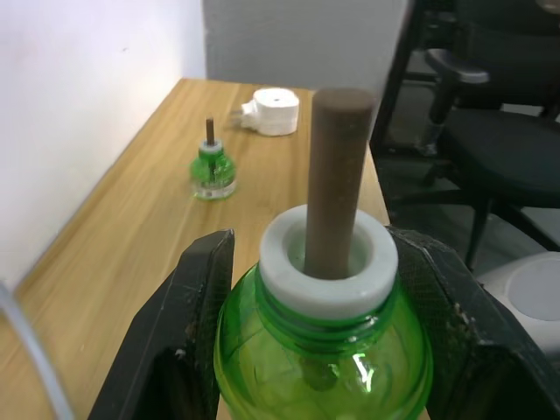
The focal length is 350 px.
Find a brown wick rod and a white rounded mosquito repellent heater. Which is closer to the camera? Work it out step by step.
Brown wick rod: pixel (340, 175), depth ≈ 5.7 cm
White rounded mosquito repellent heater: pixel (272, 110), depth ≈ 42.5 cm
Depths: 5.7 < 42.5
Answer: brown wick rod
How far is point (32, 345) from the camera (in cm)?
21.8
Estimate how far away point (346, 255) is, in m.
0.07
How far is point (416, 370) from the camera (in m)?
0.07
